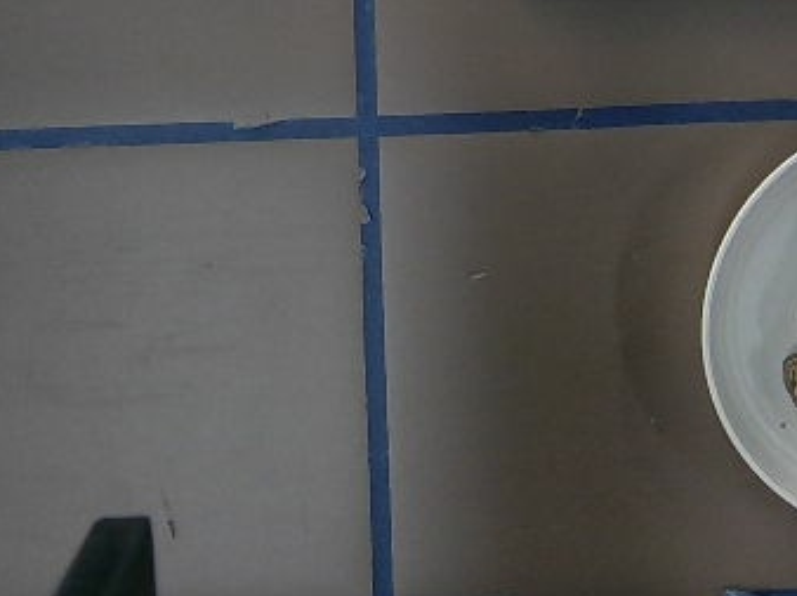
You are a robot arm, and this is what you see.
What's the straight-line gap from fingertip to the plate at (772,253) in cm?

38.9 centimetres

